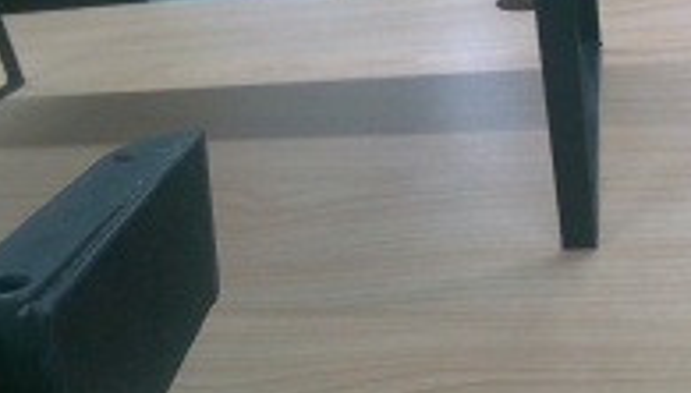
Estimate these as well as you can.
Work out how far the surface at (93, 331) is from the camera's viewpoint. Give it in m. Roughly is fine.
~0.08 m
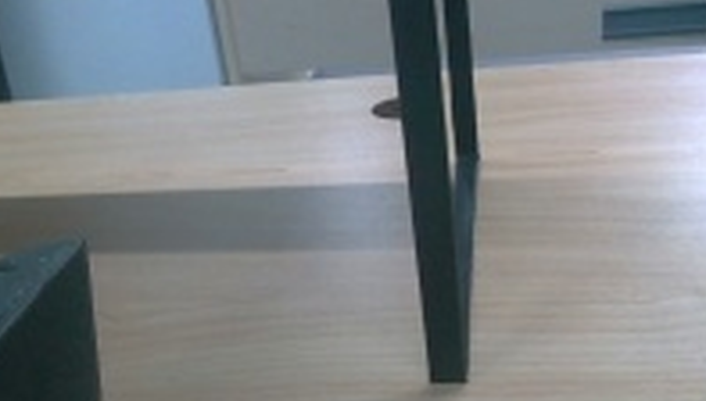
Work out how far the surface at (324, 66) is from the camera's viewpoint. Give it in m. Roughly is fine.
~1.75 m
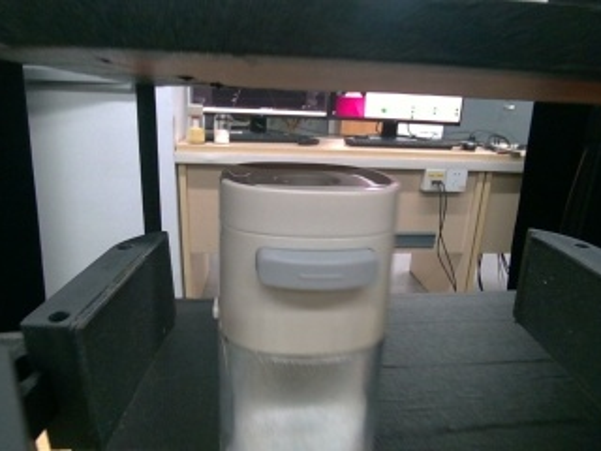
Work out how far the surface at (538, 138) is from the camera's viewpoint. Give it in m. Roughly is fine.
~1.35 m
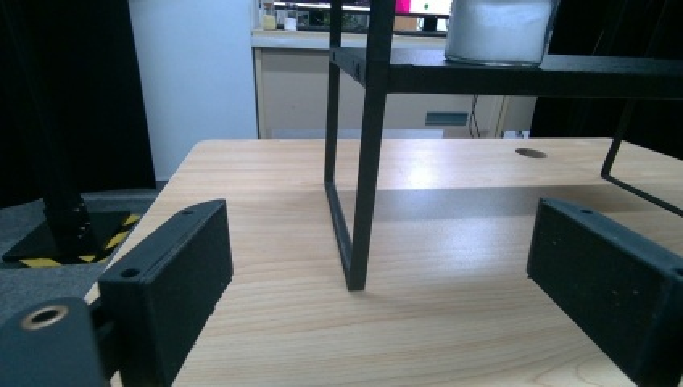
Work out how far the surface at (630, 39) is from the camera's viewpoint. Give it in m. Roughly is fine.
~1.26 m
